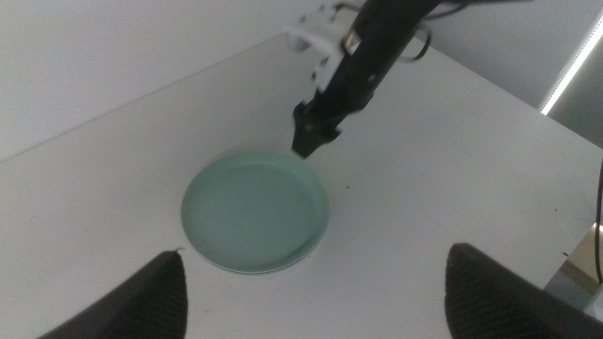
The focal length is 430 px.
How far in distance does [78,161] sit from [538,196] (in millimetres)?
649

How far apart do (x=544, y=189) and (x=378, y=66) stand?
1.194 ft

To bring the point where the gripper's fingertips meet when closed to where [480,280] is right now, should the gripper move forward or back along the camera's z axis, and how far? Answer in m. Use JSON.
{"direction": "back", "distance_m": 0.022}

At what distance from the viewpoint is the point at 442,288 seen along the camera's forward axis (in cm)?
50.8

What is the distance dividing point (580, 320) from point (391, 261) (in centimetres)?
46.2

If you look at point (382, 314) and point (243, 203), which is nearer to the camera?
point (382, 314)

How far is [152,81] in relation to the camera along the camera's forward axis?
0.689 metres

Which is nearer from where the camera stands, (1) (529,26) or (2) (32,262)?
(2) (32,262)

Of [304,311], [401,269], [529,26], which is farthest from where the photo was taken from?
[529,26]

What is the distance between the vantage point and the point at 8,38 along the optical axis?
0.506 m

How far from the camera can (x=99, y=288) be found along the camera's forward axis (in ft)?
1.616

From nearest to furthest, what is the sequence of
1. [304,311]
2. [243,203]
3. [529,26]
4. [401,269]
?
[304,311] → [401,269] → [243,203] → [529,26]

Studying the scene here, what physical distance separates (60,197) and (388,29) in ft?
1.547

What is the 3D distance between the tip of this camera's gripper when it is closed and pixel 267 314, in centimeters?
38.8

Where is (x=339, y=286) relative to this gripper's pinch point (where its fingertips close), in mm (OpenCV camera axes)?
(36, 108, 386)

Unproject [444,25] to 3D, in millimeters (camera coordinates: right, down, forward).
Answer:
(295, -312, 916)

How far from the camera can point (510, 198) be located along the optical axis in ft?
1.951

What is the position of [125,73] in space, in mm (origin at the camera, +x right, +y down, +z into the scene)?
(-272, -148, 647)

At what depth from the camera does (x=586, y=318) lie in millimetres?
77

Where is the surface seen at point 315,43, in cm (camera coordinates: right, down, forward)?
(0.9, -12.9, 43.0)

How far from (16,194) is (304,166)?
0.386m

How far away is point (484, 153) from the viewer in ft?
2.116

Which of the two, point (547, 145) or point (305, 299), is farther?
point (547, 145)

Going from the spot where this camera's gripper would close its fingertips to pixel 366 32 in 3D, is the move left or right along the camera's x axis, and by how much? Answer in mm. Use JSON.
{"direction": "right", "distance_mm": 50}

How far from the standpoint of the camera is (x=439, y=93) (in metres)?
0.726

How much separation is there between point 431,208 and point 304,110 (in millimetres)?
243

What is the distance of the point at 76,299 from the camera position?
48.3 centimetres
